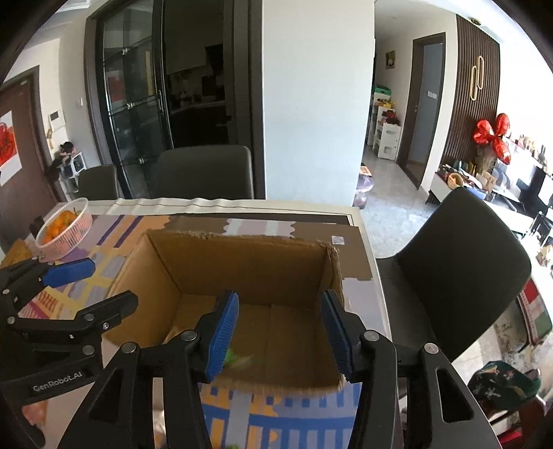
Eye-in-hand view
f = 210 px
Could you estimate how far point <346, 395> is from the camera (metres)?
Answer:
0.217 metres
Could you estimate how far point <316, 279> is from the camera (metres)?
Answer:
0.257 metres
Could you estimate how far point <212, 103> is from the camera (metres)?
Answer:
2.668 metres
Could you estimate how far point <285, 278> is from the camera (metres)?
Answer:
0.263 metres
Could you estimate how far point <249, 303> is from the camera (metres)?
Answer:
0.321 metres
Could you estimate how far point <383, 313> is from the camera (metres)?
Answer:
0.312 metres
